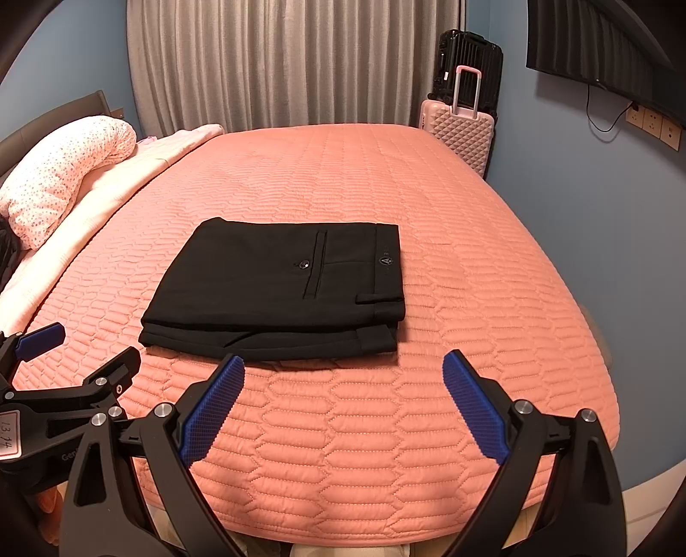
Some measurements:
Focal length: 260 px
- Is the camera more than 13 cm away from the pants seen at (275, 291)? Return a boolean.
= True
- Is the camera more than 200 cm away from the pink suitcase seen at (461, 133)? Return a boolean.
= False
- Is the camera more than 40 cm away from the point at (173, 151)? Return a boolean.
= True
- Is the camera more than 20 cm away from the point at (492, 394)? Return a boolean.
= False
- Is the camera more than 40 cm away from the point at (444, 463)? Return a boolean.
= False
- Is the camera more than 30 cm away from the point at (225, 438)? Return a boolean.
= False
